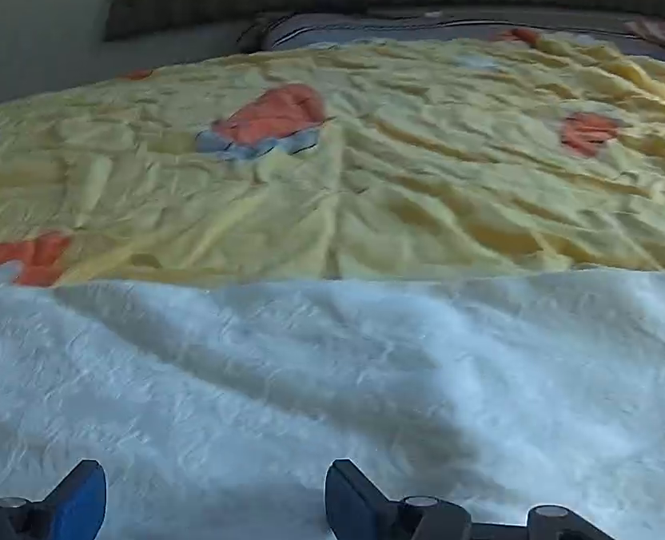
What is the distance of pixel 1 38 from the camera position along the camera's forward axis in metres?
1.310

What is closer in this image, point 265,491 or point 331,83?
point 265,491

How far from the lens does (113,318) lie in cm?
23.4

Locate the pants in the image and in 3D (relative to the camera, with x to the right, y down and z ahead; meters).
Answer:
[264,390], at (-0.022, 0.040, 0.197)

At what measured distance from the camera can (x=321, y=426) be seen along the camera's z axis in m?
0.182

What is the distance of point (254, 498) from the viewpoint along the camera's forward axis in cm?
15.8

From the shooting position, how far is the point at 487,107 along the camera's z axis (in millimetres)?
490

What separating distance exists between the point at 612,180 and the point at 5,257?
0.378 metres

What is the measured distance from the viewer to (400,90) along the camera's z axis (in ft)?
1.799

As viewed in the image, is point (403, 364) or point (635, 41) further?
point (635, 41)

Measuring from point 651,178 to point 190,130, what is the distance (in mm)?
346

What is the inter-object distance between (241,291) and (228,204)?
11.7 cm

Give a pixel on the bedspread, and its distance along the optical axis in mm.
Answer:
(384, 182), 360 mm

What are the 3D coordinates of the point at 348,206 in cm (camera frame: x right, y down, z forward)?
(0.9, -3.5, 33.1)

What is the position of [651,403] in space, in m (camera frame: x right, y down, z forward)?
(0.110, 0.041, 0.178)

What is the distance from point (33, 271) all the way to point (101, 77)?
1.296m

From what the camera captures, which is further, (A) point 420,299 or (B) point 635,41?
(B) point 635,41

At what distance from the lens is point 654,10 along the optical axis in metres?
1.448

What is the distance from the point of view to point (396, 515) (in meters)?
0.096
